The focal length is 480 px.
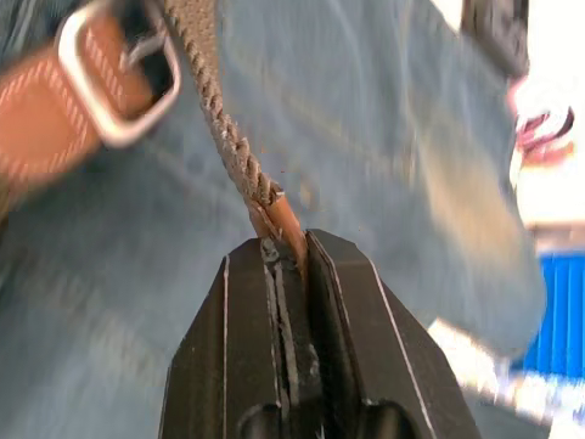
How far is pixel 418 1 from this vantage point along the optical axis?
38.7cm

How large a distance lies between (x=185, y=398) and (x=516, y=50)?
555 millimetres

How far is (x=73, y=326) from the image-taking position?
0.537 ft

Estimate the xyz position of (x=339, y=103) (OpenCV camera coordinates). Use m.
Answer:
(0.029, -0.071, 0.295)

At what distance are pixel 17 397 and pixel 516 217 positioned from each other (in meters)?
0.445

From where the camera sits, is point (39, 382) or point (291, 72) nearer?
point (39, 382)

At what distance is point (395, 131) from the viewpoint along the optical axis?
329 millimetres

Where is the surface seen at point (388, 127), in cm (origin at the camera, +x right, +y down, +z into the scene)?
(6.4, -6.2, 32.4)

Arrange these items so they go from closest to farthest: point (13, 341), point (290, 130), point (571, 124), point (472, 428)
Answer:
point (472, 428), point (13, 341), point (290, 130), point (571, 124)

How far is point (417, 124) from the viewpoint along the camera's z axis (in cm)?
35.6

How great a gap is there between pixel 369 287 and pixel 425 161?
0.294m

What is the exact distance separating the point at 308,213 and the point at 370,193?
0.057 metres

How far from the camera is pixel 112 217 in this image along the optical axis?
0.574 ft

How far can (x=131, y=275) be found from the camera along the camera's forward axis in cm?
18.2

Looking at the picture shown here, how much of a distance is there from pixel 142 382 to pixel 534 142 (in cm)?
56.5

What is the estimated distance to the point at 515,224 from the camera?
1.527ft

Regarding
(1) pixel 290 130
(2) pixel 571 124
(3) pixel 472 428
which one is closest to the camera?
(3) pixel 472 428

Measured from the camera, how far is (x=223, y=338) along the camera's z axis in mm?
62

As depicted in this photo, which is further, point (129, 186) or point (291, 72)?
point (291, 72)

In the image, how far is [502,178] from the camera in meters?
0.468

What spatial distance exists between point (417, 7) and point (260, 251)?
0.364m

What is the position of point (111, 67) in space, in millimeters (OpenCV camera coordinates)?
(-65, -55, 166)

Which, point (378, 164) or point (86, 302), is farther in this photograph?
point (378, 164)
